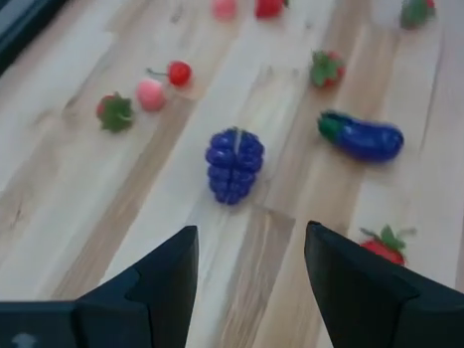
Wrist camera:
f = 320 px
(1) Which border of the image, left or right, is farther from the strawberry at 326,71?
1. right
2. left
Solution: 2
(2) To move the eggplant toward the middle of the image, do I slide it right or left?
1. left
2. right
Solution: 1
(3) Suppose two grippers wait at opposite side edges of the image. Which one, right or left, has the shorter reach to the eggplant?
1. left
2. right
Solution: 2
